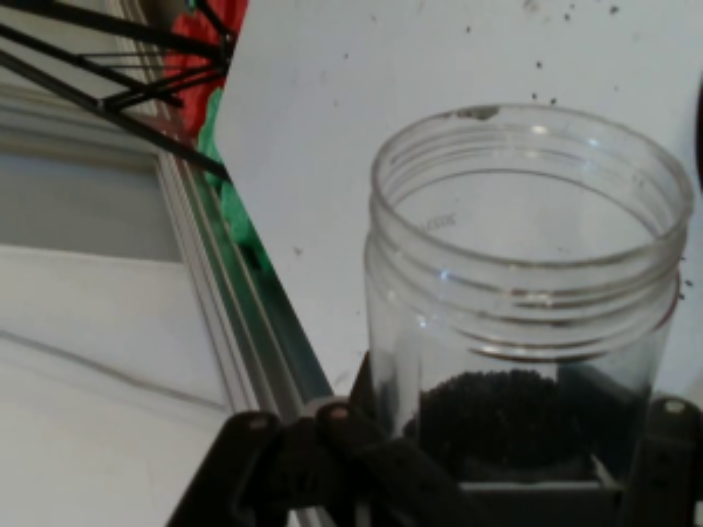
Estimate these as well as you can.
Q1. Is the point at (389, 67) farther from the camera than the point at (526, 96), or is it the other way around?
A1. The point at (389, 67) is further.

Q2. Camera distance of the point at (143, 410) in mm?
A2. 666 mm from the camera.

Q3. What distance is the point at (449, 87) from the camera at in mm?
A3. It's 396 mm away.

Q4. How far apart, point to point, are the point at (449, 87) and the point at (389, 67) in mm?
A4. They're about 74 mm apart.

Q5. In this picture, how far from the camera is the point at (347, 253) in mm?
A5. I'd estimate 481 mm.

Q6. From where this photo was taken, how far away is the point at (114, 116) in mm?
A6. Roughly 727 mm from the viewpoint.

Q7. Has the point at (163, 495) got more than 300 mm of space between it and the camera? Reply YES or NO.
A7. YES.

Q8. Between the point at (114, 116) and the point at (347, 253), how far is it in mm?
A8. They're about 385 mm apart.

